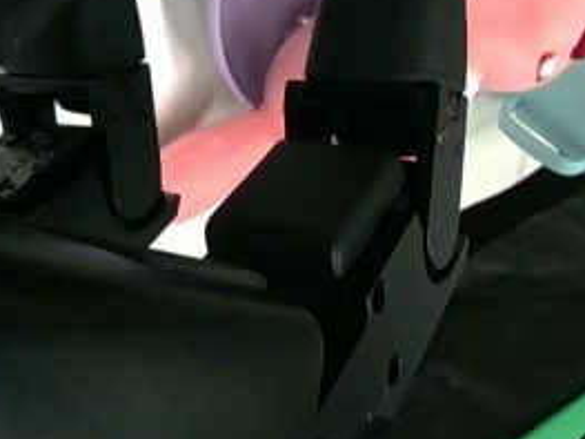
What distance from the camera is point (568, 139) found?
539 millimetres

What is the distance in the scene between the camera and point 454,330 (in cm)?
101.5

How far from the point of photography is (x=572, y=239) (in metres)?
1.109

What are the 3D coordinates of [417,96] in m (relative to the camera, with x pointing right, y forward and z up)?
(0.019, 0.133, 0.019)

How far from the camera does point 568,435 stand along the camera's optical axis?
1.064 meters

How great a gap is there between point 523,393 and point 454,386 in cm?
7.7

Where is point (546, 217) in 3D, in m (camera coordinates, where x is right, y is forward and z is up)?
(0.326, 1.119, 0.003)

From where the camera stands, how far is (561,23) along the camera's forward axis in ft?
1.128

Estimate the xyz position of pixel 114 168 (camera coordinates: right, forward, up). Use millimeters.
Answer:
(-25, 127, 8)

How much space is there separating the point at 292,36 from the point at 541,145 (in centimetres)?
24.2

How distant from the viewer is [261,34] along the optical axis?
0.372 metres

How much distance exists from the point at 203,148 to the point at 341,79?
239 mm

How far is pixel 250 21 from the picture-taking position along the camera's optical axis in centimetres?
36.3

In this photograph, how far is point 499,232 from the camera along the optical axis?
3.570 feet

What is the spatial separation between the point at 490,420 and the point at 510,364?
7.1cm

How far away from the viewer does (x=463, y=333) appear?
3.328 ft
